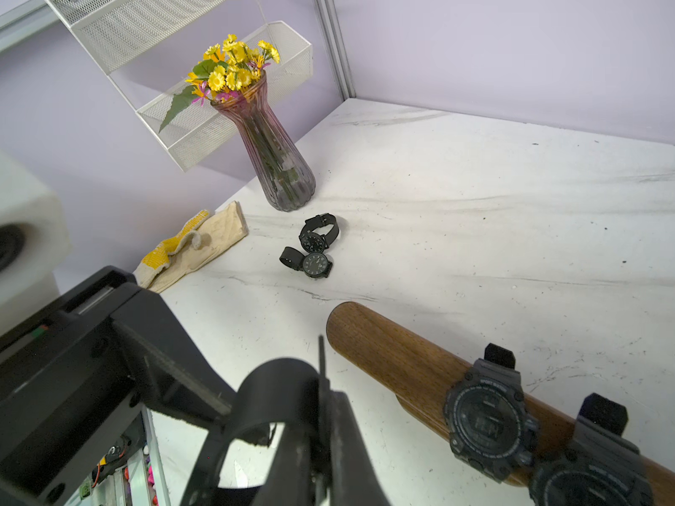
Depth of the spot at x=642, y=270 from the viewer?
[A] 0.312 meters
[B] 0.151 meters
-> A
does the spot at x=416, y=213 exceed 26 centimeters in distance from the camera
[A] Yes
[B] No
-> A
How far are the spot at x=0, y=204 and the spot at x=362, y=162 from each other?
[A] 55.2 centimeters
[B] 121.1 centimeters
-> A
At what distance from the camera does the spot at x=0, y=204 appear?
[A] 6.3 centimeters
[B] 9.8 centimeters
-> A
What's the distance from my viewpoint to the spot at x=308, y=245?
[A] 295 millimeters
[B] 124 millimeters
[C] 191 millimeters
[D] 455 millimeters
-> D
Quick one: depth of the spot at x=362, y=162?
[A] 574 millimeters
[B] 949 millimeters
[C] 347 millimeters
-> A
